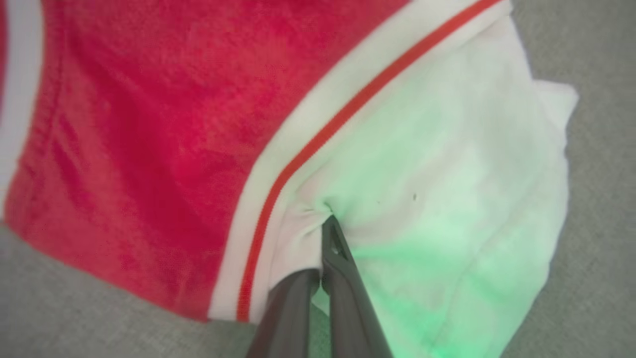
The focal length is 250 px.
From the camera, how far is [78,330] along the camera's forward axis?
82 millimetres

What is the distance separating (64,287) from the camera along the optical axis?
0.267 ft

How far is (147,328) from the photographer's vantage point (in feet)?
0.279

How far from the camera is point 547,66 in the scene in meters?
0.107

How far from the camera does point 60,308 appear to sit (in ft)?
0.267

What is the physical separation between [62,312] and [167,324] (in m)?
0.037

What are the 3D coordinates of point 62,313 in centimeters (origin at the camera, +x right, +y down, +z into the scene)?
(-9.0, 4.8, 8.1)

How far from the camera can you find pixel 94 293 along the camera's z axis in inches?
3.25

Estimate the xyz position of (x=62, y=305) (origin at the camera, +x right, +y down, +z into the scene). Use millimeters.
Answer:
(-89, 44, 81)

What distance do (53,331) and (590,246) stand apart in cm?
22.6

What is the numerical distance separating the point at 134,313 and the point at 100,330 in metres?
0.014

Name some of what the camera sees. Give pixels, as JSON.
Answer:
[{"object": "fabric", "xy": [318, 218]}]

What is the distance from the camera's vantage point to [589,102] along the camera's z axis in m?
0.111

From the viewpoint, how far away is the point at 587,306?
4.32 inches
